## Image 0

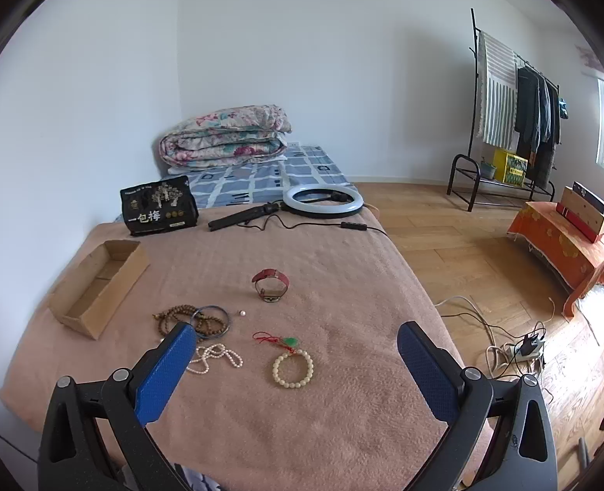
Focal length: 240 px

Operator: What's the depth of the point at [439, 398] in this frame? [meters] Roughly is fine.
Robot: 0.06 metres
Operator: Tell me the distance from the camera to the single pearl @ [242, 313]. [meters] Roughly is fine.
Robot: 0.38 metres
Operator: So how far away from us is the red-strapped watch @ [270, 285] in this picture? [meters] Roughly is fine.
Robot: 0.44 metres
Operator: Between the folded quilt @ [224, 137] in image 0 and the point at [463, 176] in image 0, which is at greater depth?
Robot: the point at [463, 176] in image 0
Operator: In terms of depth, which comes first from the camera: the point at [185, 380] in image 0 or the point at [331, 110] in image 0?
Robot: the point at [185, 380] in image 0
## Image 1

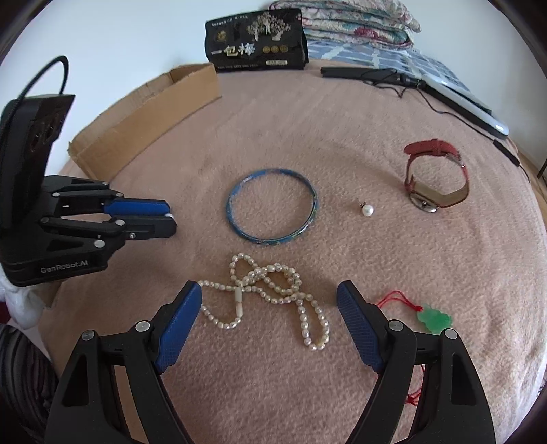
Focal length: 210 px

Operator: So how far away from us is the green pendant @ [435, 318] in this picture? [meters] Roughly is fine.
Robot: 0.09 metres
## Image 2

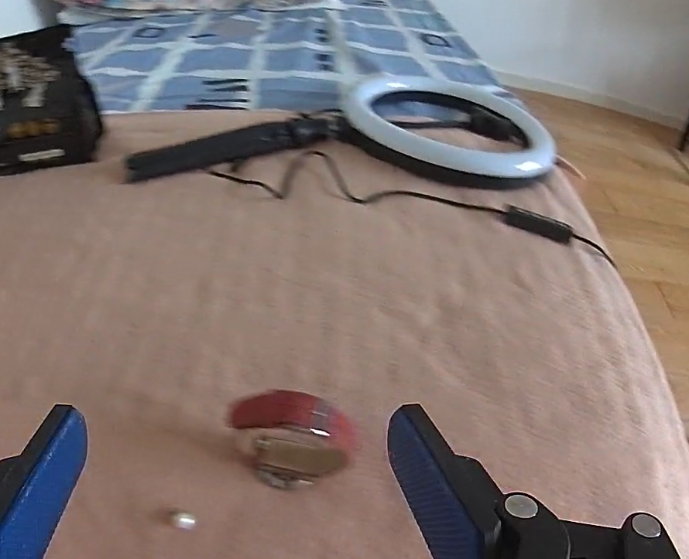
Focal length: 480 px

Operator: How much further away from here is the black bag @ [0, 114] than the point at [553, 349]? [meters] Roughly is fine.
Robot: 0.06 metres
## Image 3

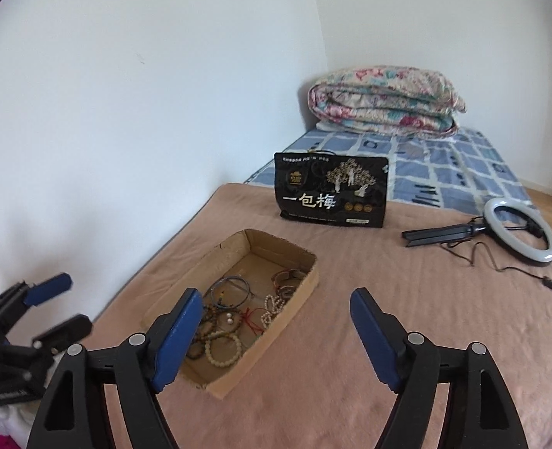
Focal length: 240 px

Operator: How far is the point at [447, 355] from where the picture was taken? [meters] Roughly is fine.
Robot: 0.06 metres
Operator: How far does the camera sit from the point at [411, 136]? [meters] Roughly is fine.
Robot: 0.90 metres
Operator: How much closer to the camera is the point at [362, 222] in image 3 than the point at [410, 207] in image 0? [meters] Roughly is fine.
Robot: 1.01 metres
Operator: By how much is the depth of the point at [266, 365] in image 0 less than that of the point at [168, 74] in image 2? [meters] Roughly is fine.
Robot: 0.34 metres
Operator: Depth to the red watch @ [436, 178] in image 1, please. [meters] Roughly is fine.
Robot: 0.15 metres
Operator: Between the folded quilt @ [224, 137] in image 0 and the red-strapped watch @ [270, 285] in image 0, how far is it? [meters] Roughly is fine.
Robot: 1.03 metres
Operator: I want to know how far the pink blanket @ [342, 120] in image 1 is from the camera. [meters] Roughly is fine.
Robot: 0.21 metres
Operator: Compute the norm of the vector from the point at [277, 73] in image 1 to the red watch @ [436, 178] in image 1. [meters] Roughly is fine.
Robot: 0.36 metres
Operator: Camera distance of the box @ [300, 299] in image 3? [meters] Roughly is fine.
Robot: 0.33 metres
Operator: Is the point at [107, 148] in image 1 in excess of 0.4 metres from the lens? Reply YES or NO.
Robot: NO
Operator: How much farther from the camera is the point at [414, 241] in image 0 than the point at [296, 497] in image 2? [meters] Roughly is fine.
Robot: 0.92 metres
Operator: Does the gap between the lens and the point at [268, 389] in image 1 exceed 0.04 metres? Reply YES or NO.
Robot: YES
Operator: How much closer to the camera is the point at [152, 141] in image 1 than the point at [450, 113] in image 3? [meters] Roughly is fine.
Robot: 0.48 metres
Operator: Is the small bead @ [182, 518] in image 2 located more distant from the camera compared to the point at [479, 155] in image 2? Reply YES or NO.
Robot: NO
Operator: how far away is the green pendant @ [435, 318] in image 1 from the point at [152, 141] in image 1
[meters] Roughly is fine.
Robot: 0.36 metres
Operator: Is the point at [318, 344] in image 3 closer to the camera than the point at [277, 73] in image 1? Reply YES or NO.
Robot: YES
